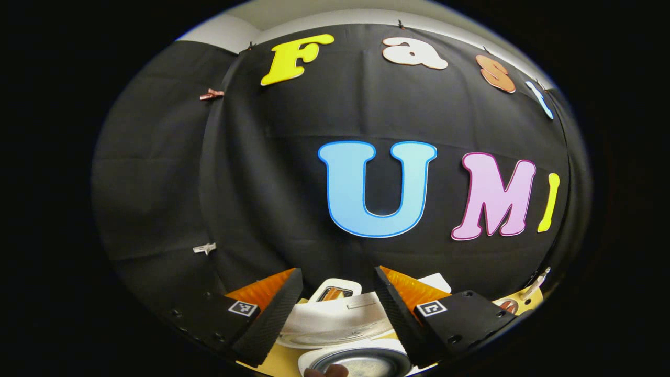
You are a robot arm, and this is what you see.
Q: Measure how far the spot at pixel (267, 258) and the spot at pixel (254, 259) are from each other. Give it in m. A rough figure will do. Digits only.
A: 0.07
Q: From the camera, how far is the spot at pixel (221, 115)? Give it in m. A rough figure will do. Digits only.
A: 0.52
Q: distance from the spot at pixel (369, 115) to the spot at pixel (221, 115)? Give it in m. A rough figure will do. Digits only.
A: 0.60
